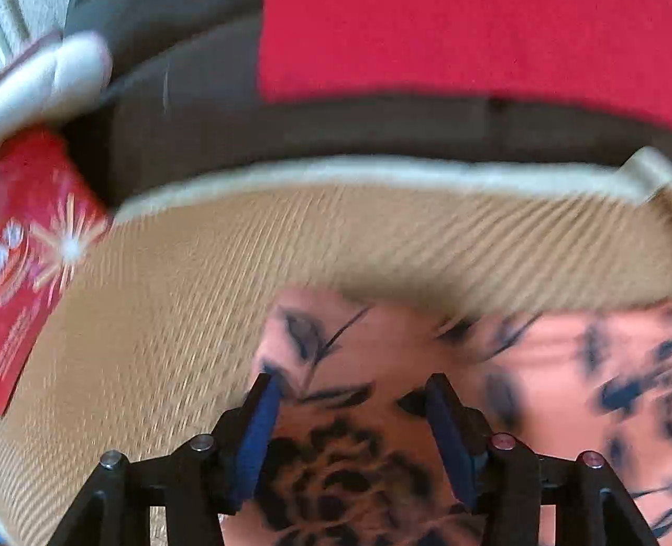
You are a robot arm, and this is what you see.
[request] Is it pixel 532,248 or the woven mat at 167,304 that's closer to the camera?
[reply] pixel 532,248
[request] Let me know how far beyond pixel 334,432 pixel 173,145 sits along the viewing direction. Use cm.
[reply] 26.9
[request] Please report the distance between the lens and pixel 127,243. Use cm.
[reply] 29.7
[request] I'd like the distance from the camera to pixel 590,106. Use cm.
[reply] 23.7
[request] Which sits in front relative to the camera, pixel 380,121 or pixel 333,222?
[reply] pixel 333,222
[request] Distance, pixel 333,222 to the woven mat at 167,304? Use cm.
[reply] 13.8
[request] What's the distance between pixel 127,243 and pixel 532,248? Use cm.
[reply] 37.2
